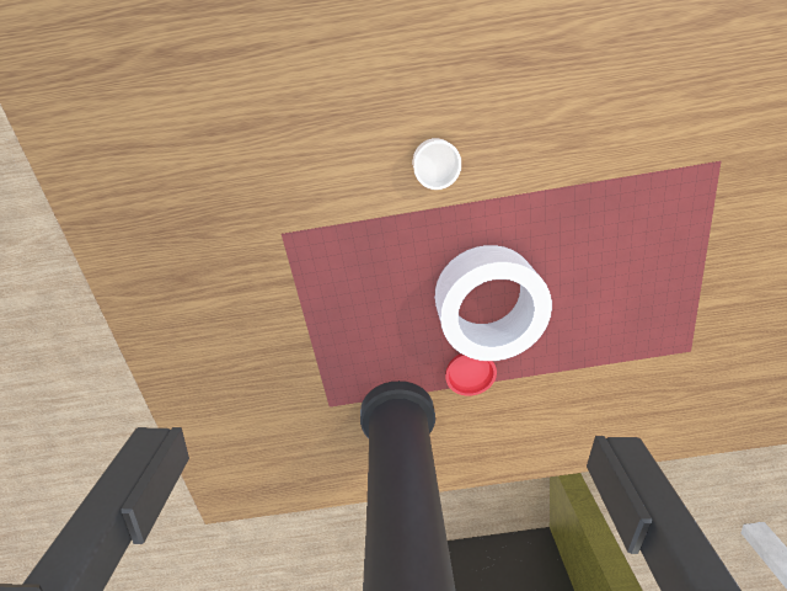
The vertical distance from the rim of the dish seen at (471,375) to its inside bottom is 9 millimeters.
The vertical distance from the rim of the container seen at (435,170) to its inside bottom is 20 millimeters.
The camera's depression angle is 64°.
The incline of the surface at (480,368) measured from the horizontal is 0°.
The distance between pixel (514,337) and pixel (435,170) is 185 millimeters.
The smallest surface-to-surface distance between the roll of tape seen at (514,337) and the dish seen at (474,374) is 15 millimeters.
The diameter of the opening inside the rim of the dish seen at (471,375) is 52 millimeters.
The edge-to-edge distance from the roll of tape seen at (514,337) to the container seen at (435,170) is 75 millimeters.
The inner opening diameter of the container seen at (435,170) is 38 millimeters.
